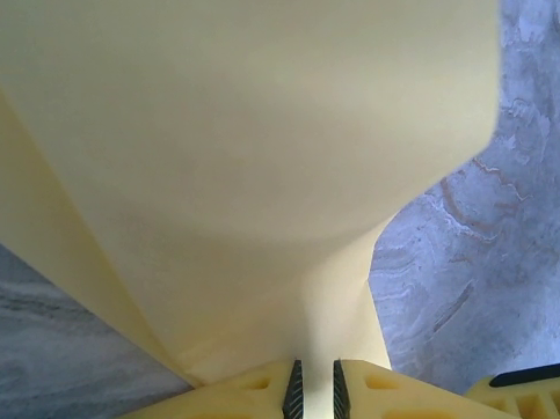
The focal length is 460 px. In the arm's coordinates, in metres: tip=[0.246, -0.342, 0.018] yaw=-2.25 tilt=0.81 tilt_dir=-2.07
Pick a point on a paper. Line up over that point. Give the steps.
Paper: at (224, 109)
Going straight down, the gripper lands at: (304, 376)
Error right in the picture: about -0.017 m
Error up in the picture: about 0.056 m
Picture right, in the arm's axes = (cos(yaw), sin(yaw)) = (cos(-2.25), sin(-2.25)) = (-0.628, -0.778)
Picture up, in the arm's axes = (-sin(yaw), cos(yaw)) = (0.778, -0.628)
Move = error right * picture right + error up * picture up = -0.017 * (-0.628, -0.778) + 0.056 * (0.778, -0.628) = (0.054, -0.022) m
New position = tip + move = (0.246, -0.342) + (0.054, -0.022) = (0.300, -0.364) m
Length of the move = sqrt(0.054^2 + (-0.022)^2) = 0.058 m
Lined up before moving (within 0.02 m)? 0.058 >= 0.02, so no
